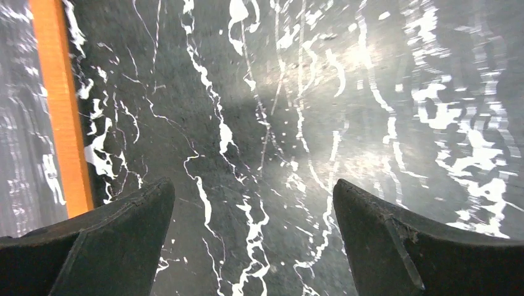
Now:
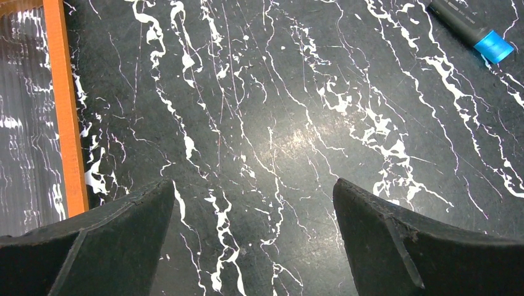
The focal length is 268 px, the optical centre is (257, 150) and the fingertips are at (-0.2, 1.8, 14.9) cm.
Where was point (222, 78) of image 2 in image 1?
[285, 48]
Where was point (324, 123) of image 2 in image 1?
[410, 139]
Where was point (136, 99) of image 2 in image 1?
[156, 57]
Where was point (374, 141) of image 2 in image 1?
[468, 175]
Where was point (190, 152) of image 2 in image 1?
[225, 145]
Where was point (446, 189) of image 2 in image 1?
out of view
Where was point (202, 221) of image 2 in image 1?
[230, 230]
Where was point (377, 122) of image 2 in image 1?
[479, 150]
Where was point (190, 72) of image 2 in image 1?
[239, 29]
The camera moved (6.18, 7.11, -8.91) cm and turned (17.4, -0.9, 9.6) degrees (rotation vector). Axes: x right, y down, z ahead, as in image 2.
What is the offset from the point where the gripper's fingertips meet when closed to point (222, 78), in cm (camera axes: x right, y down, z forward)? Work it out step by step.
In image 1: (285, 48)
Lens distortion: small
Corrected for the turn = (285, 48) rotated by (-17.4, 0.9, -9.6) degrees = (278, 130)
Shift in x = 278 - 222 = 56 px
Pixels from centre = 278 - 257 = 21 px
Depth = (focal length * move right - pixels from centre * move ahead) / shift = (268 * 6.18 - 21 * (-8.91)) / 56 = (1656.24 - (-187.11)) / 56 = 1843.35 / 56 = 32.9 cm
Right of the camera ≈ -4.2 cm
Down from the camera ≈ -9.0 cm
From the fingertips = (right, down, depth) - fingertips = (-4.2, -9.0, 32.9) - (-0.2, 1.8, 14.9) = (-4.0, -10.8, 18.0) cm
Would closing now pinch that exact spot? no
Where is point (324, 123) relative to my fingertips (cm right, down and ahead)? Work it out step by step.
In image 1: (410, 139)
Lens distortion: small
Corrected for the turn = (410, 139) rotated by (-17.4, 0.9, -9.6) degrees = (422, 195)
Shift in x = 422 - 324 = 98 px
Pixels from centre = 422 - 257 = 165 px
Depth = (focal length * move right - pixels from centre * move ahead) / shift = (268 * 6.18 - 165 * (-8.91)) / 98 = (1656.24 - (-1470.15)) / 98 = 3126.39 / 98 = 31.9 cm
Right of the camera = (x - centre x) * depth / focal length = (324 - 257) * 31.9 / 268 = 8.0 cm
Down from the camera = (y - centre y) * depth / focal length = (123 - 150) * 31.9 / 268 = -3.2 cm
From the fingertips = (right, down, depth) - fingertips = (8.0, -3.2, 31.9) - (-0.2, 1.8, 14.9) = (8.2, -5.0, 17.0) cm
Would closing now pinch that exact spot? no
